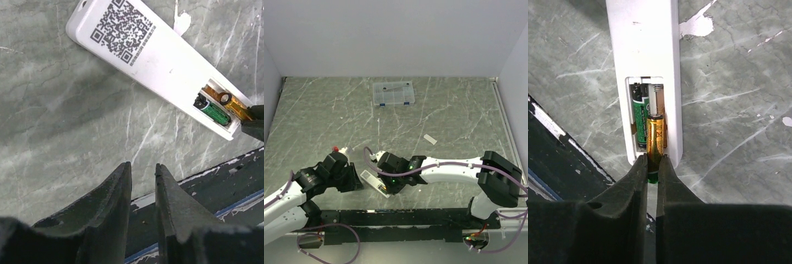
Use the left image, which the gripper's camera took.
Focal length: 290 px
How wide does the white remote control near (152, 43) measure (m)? 0.035 m
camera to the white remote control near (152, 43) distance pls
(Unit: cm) About 15.8 cm.
